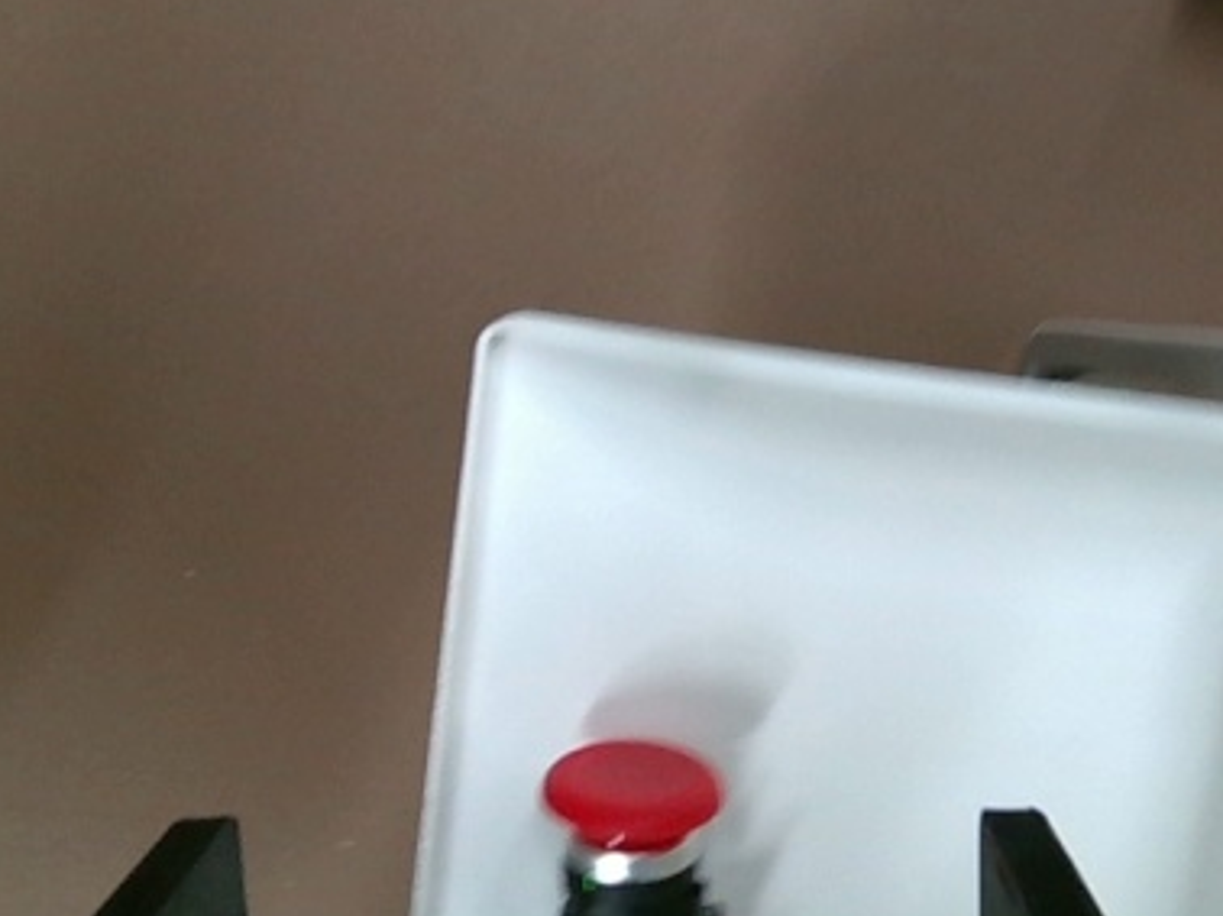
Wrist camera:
the red button seen at x=632, y=797 width estimate (centimeters): 3.6
the red button seen at x=632, y=797 z distance from camera (centimeters): 25.2
